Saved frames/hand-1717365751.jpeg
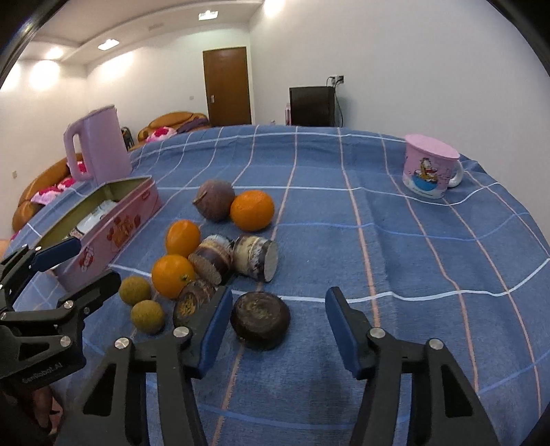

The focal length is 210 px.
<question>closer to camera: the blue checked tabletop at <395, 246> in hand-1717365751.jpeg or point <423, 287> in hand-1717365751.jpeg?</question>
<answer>Point <423, 287> in hand-1717365751.jpeg.</answer>
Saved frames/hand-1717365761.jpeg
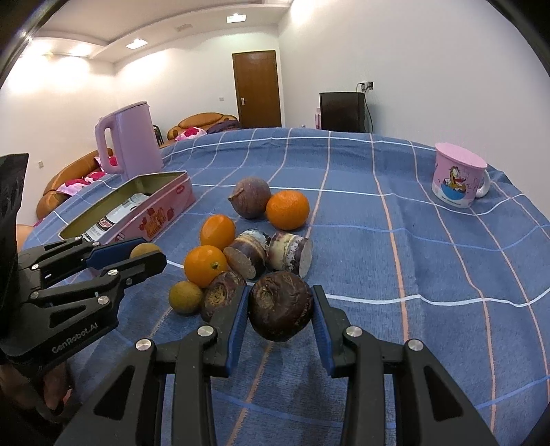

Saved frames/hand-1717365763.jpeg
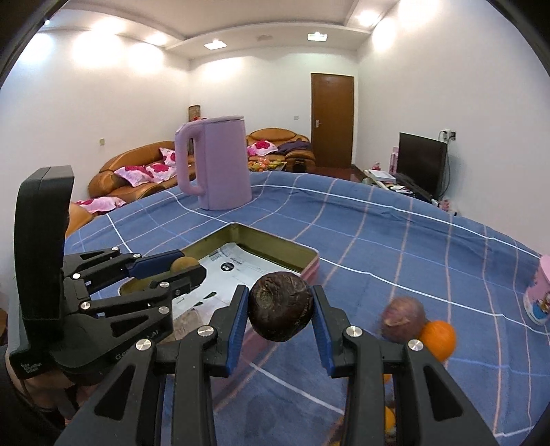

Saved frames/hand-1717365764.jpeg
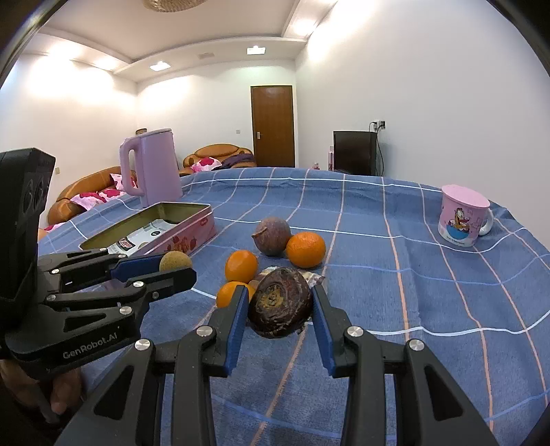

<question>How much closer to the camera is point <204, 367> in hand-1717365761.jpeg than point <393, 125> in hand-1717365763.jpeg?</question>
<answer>80.7 inches.</answer>
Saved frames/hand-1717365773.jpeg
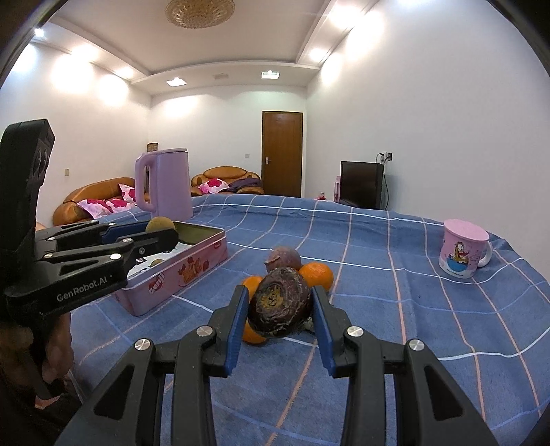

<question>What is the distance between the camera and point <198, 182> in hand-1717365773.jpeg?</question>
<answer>Around 149.7 inches.</answer>
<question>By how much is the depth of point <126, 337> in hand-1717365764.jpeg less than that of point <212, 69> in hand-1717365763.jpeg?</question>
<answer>127.2 inches.</answer>
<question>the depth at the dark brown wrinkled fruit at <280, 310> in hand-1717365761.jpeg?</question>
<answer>Around 4.0 inches.</answer>
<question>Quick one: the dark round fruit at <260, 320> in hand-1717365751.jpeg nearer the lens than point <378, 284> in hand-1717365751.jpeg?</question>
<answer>Yes.</answer>
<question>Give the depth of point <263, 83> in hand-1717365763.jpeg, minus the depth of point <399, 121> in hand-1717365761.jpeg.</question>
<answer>92.6 inches.</answer>
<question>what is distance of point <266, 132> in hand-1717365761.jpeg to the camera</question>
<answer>Around 17.5 inches.</answer>
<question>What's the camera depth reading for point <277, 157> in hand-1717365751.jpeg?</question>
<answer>Around 15.4 inches.</answer>
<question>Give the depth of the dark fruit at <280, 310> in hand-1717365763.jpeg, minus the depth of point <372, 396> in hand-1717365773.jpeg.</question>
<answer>2.3 inches.</answer>
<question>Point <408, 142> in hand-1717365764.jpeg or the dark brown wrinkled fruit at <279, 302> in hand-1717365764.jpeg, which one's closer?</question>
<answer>The dark brown wrinkled fruit at <279, 302> in hand-1717365764.jpeg.</answer>
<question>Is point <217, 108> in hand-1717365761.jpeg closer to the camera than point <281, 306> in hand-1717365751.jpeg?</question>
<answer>No.</answer>
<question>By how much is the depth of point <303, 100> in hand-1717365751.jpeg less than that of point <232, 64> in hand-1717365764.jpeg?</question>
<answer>65.5 inches.</answer>
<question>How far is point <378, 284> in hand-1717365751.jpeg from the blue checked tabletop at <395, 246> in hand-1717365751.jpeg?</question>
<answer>Around 2.5 inches.</answer>
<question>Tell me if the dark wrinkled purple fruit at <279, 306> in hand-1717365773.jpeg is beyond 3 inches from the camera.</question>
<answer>Yes.</answer>
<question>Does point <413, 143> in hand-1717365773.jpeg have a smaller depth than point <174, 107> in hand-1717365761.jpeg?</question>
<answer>Yes.</answer>
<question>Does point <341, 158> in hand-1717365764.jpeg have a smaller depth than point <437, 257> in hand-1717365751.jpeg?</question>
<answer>No.</answer>
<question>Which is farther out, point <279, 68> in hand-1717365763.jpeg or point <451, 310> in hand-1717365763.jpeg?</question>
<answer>Point <279, 68> in hand-1717365763.jpeg.</answer>
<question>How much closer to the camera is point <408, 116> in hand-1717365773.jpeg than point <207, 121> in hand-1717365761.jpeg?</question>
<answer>87.5 inches.</answer>
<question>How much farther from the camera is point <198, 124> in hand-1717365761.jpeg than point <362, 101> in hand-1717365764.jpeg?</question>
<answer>68.5 inches.</answer>
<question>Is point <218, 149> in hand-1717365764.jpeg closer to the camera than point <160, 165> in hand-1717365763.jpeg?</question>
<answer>No.</answer>
